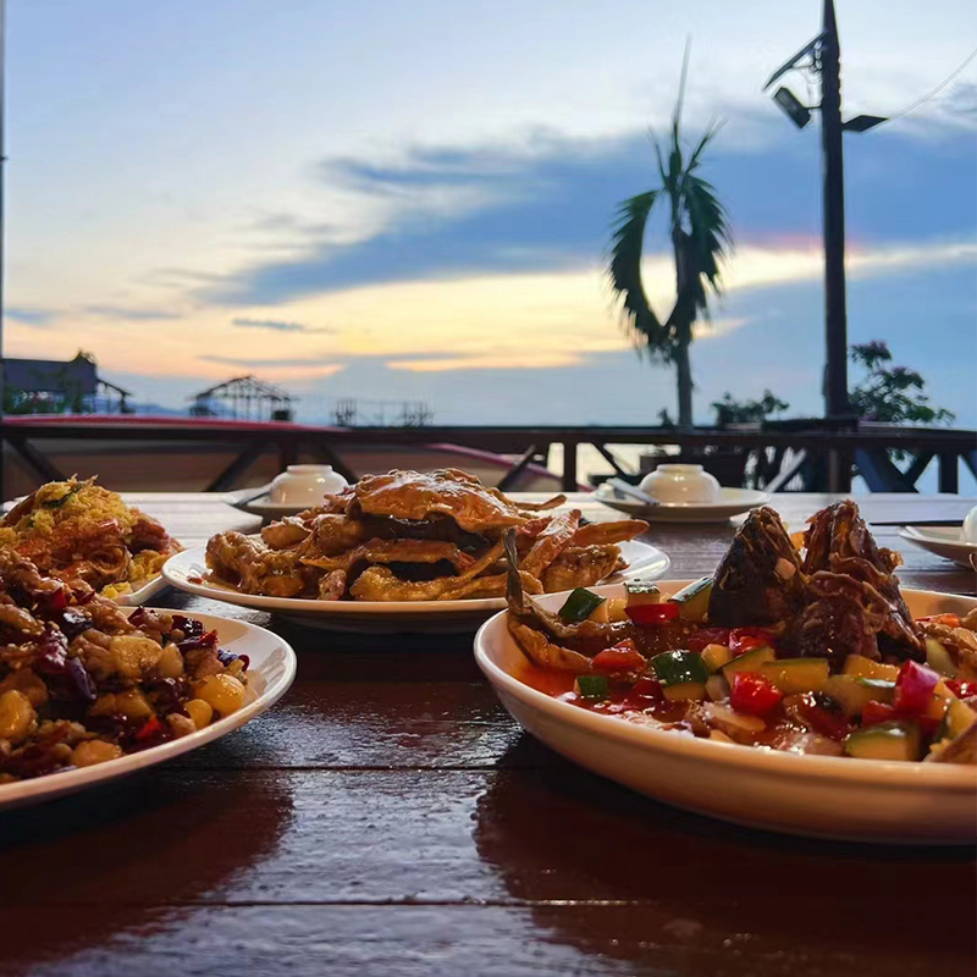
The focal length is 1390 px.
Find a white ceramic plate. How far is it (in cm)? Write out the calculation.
Location: (382, 610)
Opposite edges: (174, 584), (668, 566)
Apparent size = √((668 − 174)² + (584 − 566)²) = 494 px
True size ≈ 26.7 cm
Depth = focal length × true size / apparent size = 1390 × 26.7 / 494 = 75.1 cm
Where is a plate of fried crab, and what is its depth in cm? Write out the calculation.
Location: (413, 553)
Opposite edges: (164, 572), (658, 550)
Apparent size = √((658 − 164)² + (572 − 550)²) = 494 px
True size ≈ 28.1 cm
Depth = focal length × true size / apparent size = 1390 × 28.1 / 494 = 79.1 cm
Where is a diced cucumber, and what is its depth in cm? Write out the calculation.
Location: (884, 741)
Opposite edges: (845, 744), (918, 740)
Apparent size = √((918 − 845)² + (744 − 740)²) = 73 px
True size ≈ 2.8 cm
Depth = focal length × true size / apparent size = 1390 × 2.8 / 73 = 53.3 cm
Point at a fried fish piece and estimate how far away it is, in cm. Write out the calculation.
Location: (865, 567)
Opposite edges: (821, 511), (922, 656)
Apparent size = √((922 − 821)² + (656 − 511)²) = 177 px
True size ≈ 7.9 cm
Depth = focal length × true size / apparent size = 1390 × 7.9 / 177 = 62.0 cm
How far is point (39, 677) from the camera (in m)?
0.568
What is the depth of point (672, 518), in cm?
132.0
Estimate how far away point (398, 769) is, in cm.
59.5
